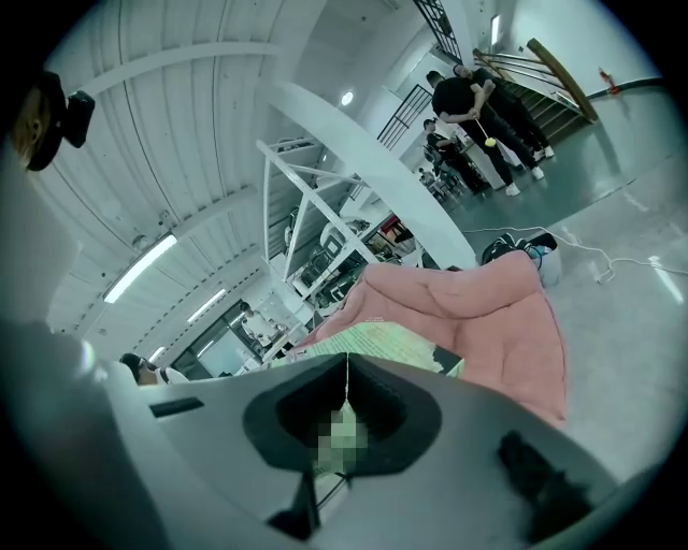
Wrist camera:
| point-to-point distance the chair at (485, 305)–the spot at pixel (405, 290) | 34.1cm |
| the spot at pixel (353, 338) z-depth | 26.0cm |
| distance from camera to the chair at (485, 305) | 50.4cm |
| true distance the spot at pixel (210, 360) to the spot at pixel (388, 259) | 567.3cm |
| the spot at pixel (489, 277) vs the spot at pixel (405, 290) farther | The spot at pixel (405, 290) |
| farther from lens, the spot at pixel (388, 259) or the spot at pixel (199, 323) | The spot at pixel (199, 323) |
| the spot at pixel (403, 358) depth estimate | 18.9cm |
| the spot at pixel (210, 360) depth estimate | 362.2cm |
